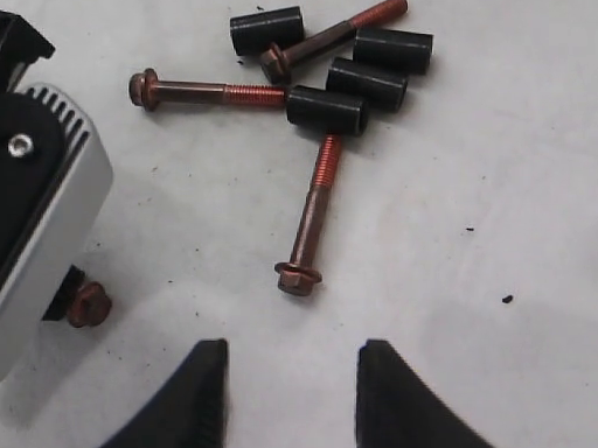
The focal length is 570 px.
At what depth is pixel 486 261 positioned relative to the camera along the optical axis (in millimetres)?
235

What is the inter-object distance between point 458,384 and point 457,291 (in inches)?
1.42

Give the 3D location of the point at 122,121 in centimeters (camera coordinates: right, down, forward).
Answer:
(-8.5, -4.9, 27.5)

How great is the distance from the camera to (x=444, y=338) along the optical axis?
9.02 inches

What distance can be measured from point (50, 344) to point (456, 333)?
171mm

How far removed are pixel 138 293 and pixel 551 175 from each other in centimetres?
18.3

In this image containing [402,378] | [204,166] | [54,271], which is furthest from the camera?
[204,166]

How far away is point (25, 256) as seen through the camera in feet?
0.49

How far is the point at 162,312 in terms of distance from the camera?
247mm

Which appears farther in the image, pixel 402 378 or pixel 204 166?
pixel 204 166

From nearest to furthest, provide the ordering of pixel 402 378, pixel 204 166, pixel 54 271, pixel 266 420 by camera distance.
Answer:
pixel 402 378
pixel 54 271
pixel 266 420
pixel 204 166

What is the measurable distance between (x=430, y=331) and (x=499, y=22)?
143mm

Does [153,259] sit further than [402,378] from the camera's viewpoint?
Yes

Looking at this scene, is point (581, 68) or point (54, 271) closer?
point (54, 271)

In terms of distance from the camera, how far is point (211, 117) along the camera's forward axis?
26.9cm

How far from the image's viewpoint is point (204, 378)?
0.10 metres

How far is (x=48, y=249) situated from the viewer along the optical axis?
0.16 metres

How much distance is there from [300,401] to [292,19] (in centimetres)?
16.7

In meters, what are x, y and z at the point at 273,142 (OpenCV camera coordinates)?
(-0.011, -0.037, 0.261)

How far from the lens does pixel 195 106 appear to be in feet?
0.89

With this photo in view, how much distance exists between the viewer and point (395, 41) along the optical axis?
25.1cm

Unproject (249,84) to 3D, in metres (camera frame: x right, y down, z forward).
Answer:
(-0.024, -0.066, 0.271)

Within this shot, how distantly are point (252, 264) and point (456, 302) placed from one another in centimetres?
8.6
